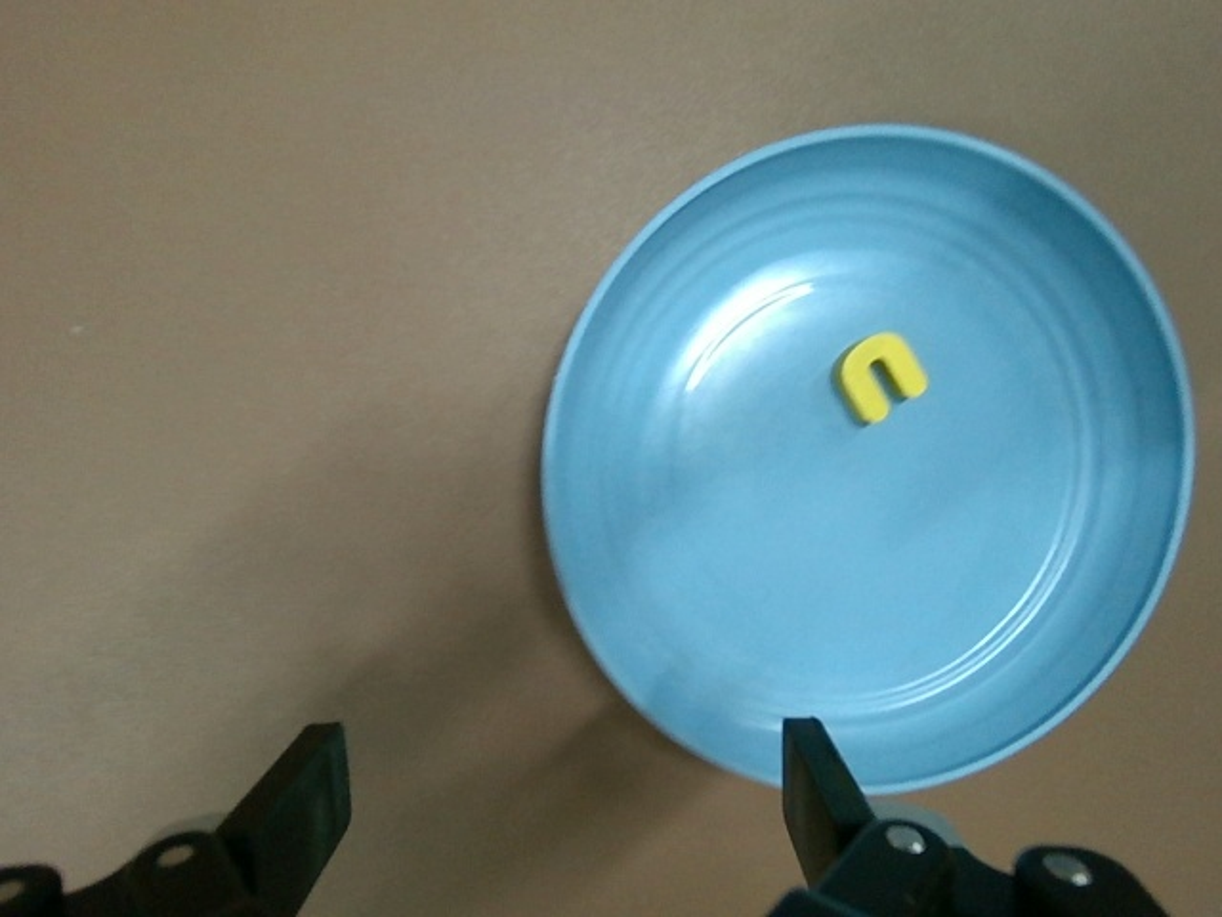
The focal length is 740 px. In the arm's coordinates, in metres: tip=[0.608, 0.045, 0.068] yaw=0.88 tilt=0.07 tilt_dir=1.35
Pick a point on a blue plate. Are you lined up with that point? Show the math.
Blue plate: pixel (726, 629)
Going straight down, the gripper lands at: (564, 630)
Error right in the image ~ 0.051 m
Error up in the image ~ 0.001 m
Image right, in the arm's axes = (cos(yaw), sin(yaw)) = (cos(0.88), sin(0.88)) = (0.637, 0.771)
Image up, in the arm's axes = (-sin(yaw), cos(yaw)) = (-0.771, 0.637)
Move = error right * image right + error up * image up = 0.051 * (0.637, 0.771) + 0.001 * (-0.771, 0.637) = (0.032, 0.040) m
Goal = tip + move = (0.608, 0.045) + (0.032, 0.040) = (0.640, 0.085) m
Distance to move = sqrt(0.032**2 + 0.040**2) = 0.051 m
Lined up (within 0.02 m)? 0.051 >= 0.02, so no
